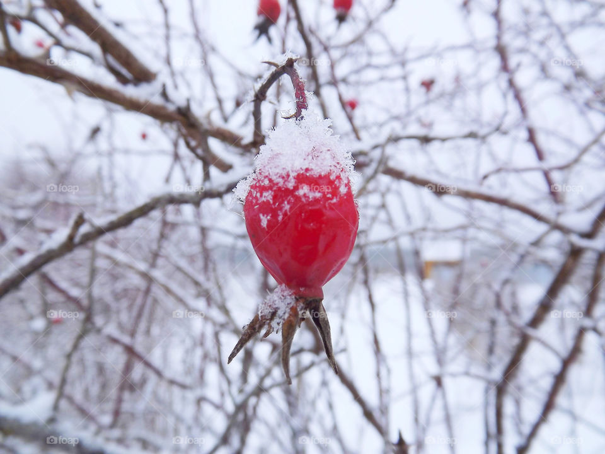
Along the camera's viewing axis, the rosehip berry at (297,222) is 5 centimetres out.
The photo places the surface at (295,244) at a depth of 5 centimetres.
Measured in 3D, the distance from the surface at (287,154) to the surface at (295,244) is 1 centimetre.
